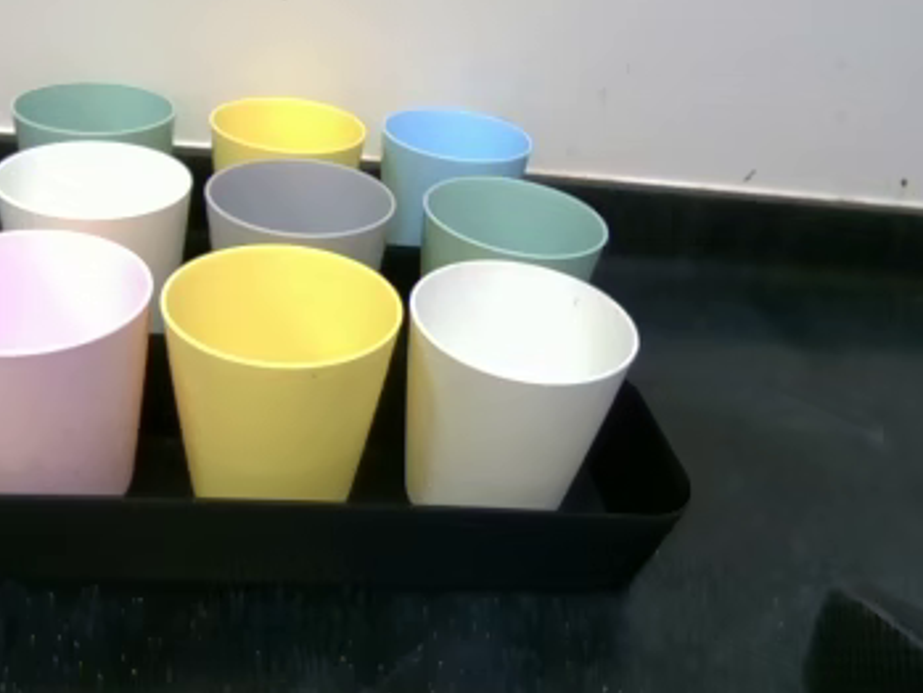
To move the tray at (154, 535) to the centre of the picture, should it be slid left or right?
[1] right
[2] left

1

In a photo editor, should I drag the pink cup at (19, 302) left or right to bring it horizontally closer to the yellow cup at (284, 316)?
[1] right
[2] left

1

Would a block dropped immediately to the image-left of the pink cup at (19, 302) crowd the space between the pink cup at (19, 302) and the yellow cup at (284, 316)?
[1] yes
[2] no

2

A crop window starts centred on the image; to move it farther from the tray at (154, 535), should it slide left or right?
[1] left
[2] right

2

